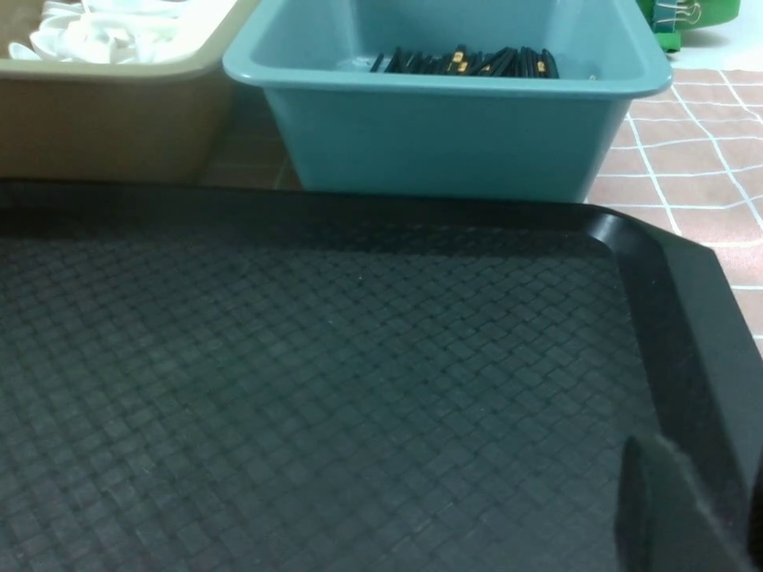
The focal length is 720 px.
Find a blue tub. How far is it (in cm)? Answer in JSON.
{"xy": [441, 140], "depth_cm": 39.4}
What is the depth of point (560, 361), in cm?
33.6
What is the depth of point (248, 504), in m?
0.270
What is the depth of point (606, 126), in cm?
38.7
